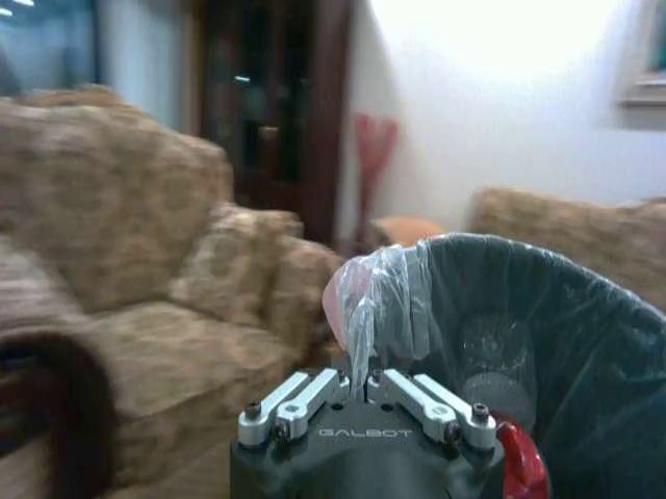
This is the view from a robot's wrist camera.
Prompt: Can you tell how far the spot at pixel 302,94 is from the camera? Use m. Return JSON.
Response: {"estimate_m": 2.538}

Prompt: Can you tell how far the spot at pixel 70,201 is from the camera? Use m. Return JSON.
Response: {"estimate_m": 1.142}

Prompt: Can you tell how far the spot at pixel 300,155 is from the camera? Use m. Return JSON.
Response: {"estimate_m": 2.577}

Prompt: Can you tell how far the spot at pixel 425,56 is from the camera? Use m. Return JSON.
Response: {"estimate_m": 2.426}

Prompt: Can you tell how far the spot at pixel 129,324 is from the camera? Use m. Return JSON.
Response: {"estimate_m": 1.135}

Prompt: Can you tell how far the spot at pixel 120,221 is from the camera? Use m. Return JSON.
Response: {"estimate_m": 1.276}

